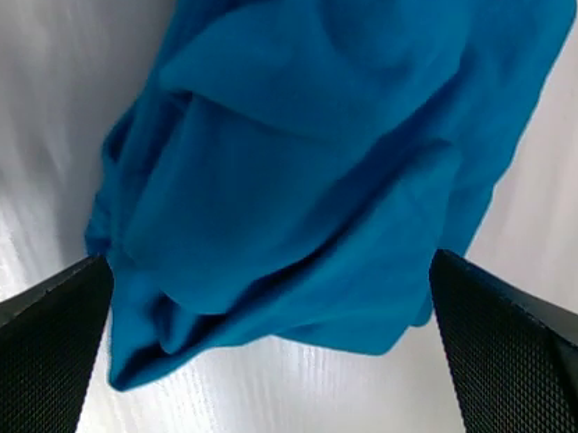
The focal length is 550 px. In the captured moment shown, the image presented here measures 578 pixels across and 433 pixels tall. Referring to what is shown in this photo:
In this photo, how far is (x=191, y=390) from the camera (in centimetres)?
23.5

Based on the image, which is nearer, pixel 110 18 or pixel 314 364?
pixel 110 18

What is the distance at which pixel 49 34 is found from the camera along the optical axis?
139mm

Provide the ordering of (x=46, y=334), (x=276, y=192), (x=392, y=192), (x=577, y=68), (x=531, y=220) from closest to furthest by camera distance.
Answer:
(x=46, y=334)
(x=276, y=192)
(x=392, y=192)
(x=577, y=68)
(x=531, y=220)

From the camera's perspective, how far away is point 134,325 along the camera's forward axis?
15.9 cm

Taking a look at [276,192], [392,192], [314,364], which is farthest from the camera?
[314,364]

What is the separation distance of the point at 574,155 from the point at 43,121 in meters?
0.372

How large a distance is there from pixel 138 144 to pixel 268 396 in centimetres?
17.2

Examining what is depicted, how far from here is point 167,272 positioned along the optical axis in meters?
0.140

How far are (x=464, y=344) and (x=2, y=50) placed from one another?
135 mm

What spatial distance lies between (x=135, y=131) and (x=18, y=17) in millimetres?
41

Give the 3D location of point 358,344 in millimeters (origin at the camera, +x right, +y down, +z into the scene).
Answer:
(28, 54, 228)

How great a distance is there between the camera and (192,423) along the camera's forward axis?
244mm

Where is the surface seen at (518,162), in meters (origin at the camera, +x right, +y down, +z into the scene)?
(0.145, -0.034, 0.342)

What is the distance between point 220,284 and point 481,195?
139 mm

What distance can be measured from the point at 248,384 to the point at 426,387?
191 mm

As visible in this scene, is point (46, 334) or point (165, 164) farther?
point (165, 164)

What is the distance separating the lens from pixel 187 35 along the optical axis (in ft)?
0.462

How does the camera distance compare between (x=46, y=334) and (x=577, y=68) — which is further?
(x=577, y=68)

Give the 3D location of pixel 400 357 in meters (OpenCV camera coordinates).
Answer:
(0.070, 0.090, 0.350)

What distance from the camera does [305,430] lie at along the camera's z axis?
1.025 ft

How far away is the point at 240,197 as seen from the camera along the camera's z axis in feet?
0.436

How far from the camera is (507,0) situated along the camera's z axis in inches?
6.87
